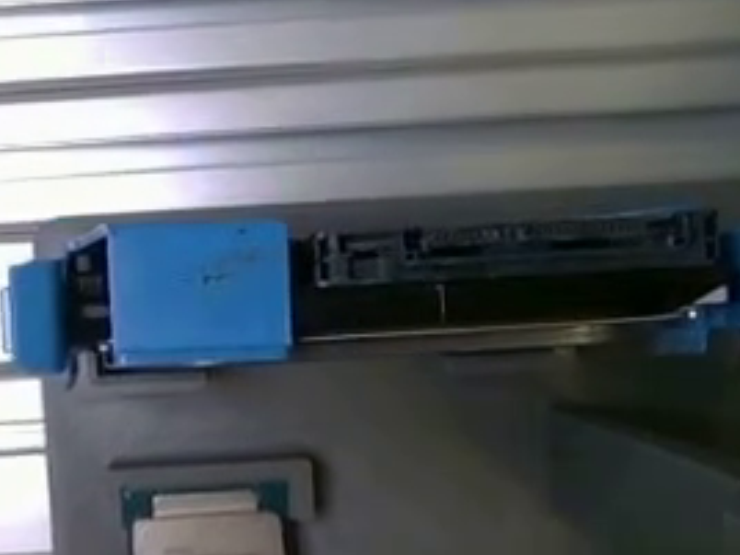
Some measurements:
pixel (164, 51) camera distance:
30.6 cm
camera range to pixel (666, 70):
32.9 cm
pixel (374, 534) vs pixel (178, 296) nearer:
pixel (178, 296)
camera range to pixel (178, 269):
15.0 cm
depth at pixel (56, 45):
30.1 cm
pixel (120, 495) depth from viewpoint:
28.6 cm
